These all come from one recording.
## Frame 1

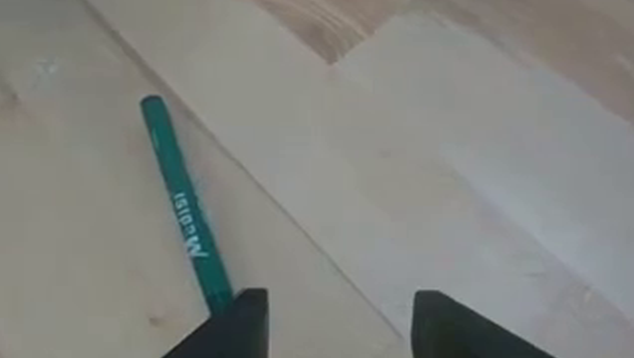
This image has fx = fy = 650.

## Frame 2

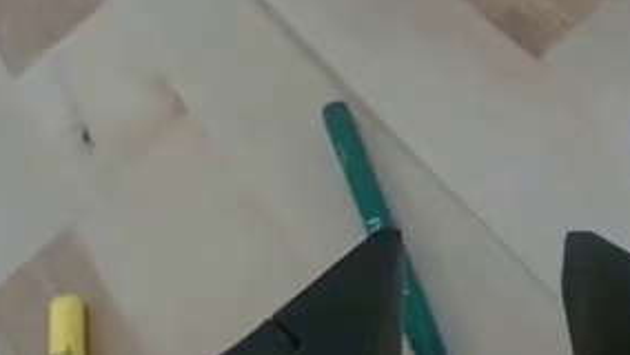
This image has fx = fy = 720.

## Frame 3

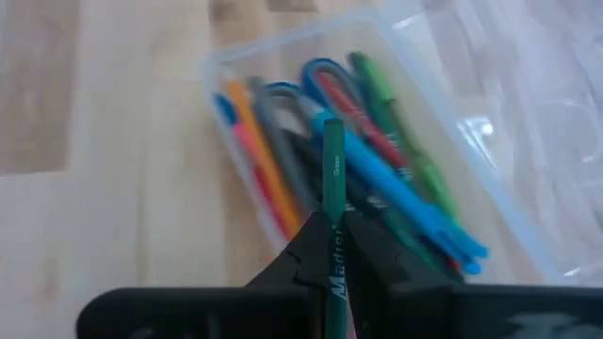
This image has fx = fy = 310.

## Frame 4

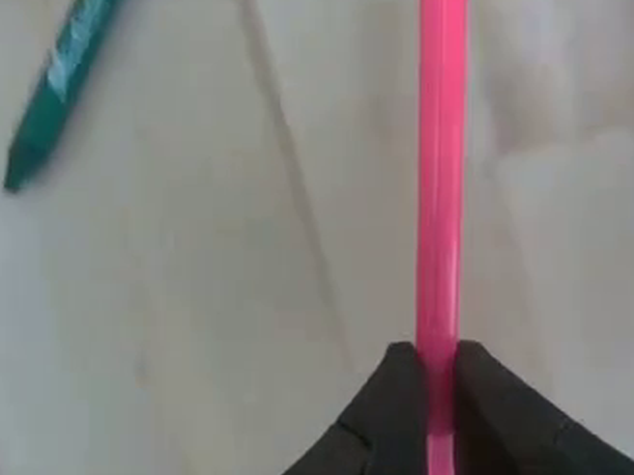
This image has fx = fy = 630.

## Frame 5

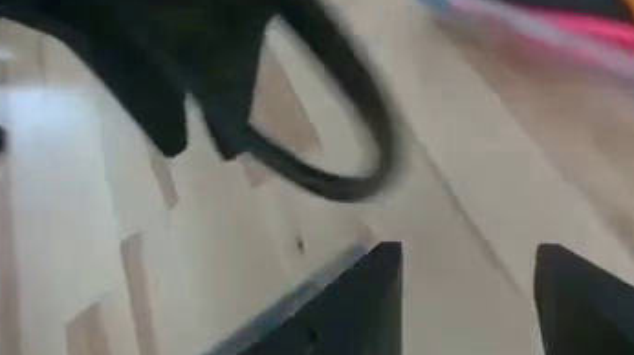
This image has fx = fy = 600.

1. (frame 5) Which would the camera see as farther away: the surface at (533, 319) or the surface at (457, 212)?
The surface at (457, 212).
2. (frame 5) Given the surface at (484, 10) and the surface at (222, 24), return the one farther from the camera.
The surface at (484, 10).
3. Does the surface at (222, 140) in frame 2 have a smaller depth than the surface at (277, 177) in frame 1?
No.
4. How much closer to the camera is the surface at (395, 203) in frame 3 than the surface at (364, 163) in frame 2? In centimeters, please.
2.9 cm.
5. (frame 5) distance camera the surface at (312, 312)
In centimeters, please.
7.8 cm.
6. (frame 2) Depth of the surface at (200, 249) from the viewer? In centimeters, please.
22.2 cm.
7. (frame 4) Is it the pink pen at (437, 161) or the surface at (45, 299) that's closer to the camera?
The pink pen at (437, 161).
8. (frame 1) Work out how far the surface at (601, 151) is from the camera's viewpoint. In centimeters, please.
18.4 cm.
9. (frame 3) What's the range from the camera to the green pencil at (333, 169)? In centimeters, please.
10.6 cm.
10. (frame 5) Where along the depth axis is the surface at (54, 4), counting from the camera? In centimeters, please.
20.6 cm.
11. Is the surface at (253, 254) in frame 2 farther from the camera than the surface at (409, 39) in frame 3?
No.
